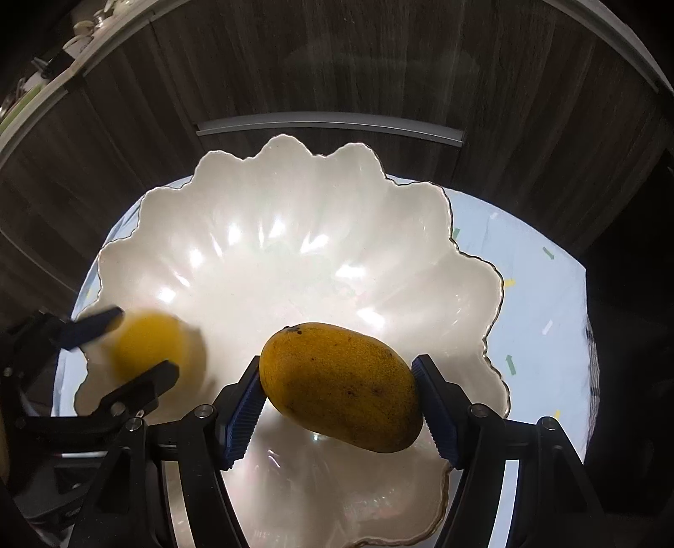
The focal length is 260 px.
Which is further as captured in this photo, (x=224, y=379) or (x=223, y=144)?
(x=223, y=144)

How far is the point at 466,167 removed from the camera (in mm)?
429

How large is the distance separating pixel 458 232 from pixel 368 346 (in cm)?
15.5

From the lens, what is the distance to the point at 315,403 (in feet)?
0.295

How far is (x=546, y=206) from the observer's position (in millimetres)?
423

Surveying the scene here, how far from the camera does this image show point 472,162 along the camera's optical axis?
41.2 centimetres

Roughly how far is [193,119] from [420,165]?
20.57 inches

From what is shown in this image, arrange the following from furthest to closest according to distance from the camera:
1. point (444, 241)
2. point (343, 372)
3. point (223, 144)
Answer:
point (223, 144) → point (444, 241) → point (343, 372)

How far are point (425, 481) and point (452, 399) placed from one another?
0.174 ft

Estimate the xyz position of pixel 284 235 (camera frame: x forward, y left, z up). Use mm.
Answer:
(202, 45, 44)

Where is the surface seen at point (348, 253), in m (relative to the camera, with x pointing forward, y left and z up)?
(0.191, -0.006, 0.027)

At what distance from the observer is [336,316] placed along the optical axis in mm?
181

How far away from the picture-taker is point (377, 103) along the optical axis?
1.179ft

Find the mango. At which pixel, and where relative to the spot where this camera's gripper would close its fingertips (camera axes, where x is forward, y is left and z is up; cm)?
(341, 385), offset (-3.8, 0.1, 0.2)

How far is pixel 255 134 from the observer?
1.527 feet

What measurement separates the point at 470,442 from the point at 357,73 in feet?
1.550

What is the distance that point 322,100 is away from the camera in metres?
0.374

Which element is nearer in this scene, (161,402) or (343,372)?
(343,372)
